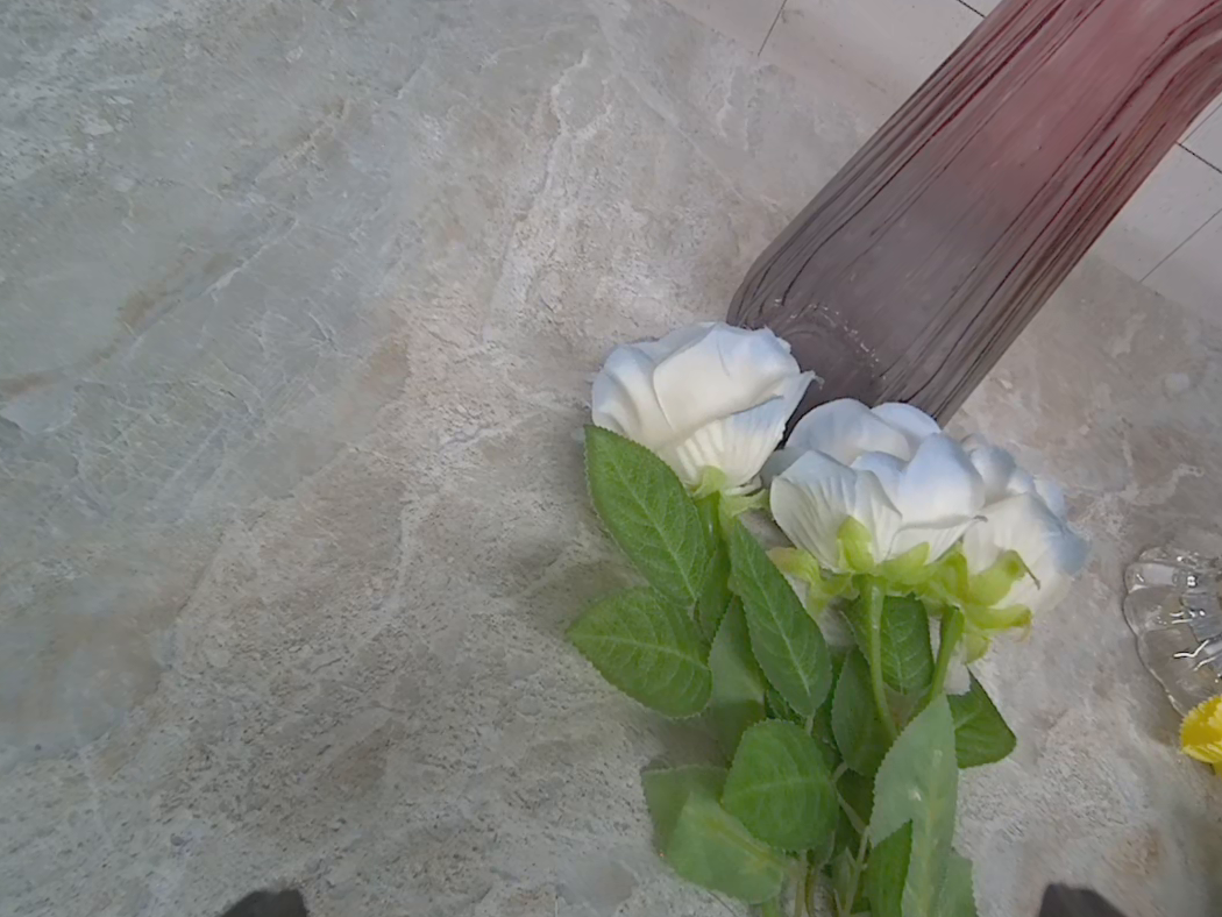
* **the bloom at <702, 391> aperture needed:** 0.057 m
